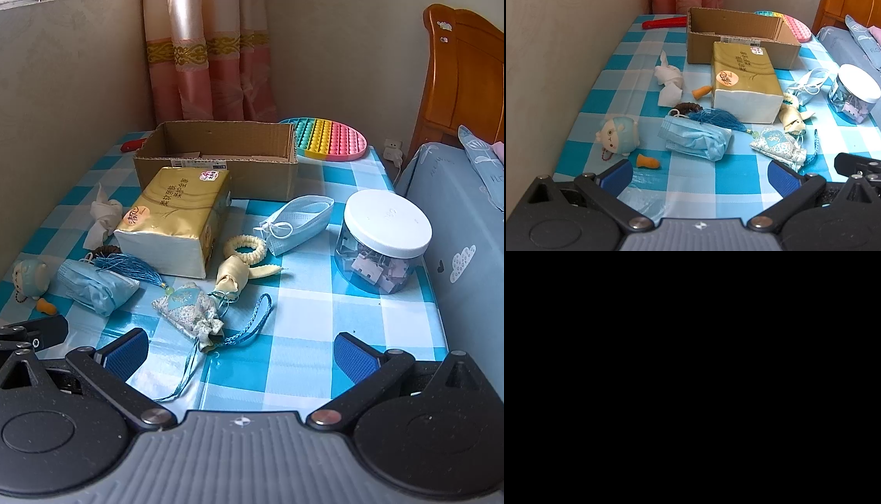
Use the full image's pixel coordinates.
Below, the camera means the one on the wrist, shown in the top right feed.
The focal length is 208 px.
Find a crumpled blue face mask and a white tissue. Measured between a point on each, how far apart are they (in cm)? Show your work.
Crumpled blue face mask: pixel (694, 138), depth ≈ 24.4 cm
White tissue: pixel (669, 81), depth ≈ 32.0 cm
Offset in the image plane ≈ 8.9 cm
Depth offset = 32.0 - 24.4 = 7.6 cm
Total distance = √(offset in the image plane² + depth offset²) = √(8.9² + 7.6²) = 11.7 cm
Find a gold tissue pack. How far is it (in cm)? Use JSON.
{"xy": [744, 81], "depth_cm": 27.1}
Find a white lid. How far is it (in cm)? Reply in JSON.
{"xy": [859, 81], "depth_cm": 29.0}
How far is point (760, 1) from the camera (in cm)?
112.4
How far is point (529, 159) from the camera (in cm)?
17.7
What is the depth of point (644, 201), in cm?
21.3
